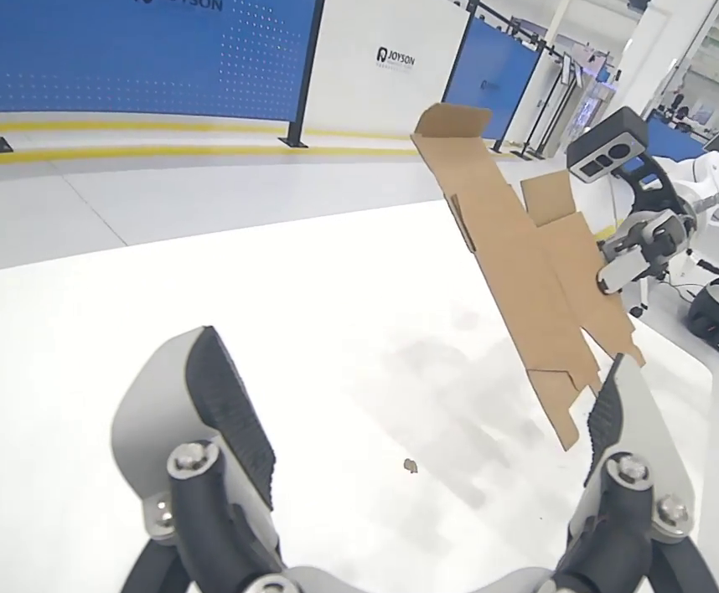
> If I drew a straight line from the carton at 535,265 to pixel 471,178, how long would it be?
7.3 cm
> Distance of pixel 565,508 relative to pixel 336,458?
20.2 cm
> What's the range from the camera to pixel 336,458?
29.8 cm
